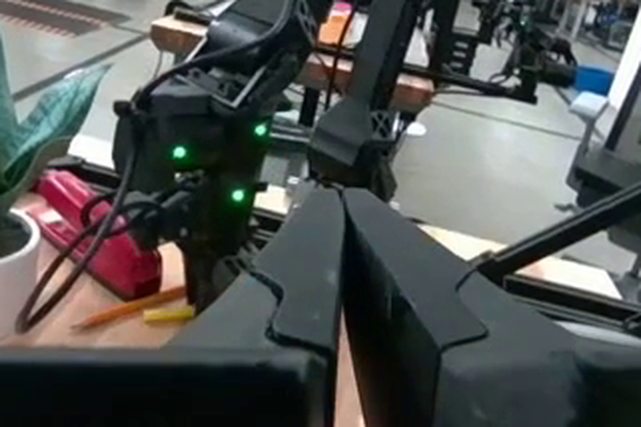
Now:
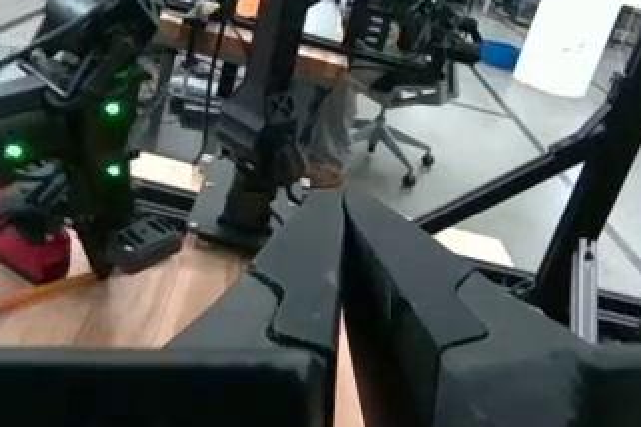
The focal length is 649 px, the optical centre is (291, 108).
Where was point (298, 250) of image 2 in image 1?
on the gripper
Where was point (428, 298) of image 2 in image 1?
on the gripper
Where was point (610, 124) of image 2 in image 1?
out of view
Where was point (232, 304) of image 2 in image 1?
on the gripper
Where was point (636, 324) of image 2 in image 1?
out of view
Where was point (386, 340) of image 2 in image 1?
on the gripper
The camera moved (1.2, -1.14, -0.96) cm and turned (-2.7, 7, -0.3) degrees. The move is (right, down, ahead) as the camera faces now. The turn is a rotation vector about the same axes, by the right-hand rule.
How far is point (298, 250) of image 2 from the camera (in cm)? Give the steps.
Match in image 1: it moves with the camera, so can't triangulate
Depth by eye: about 7.9 cm
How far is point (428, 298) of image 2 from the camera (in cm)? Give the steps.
Match in image 1: it moves with the camera, so can't triangulate
Depth by eye: about 6.8 cm
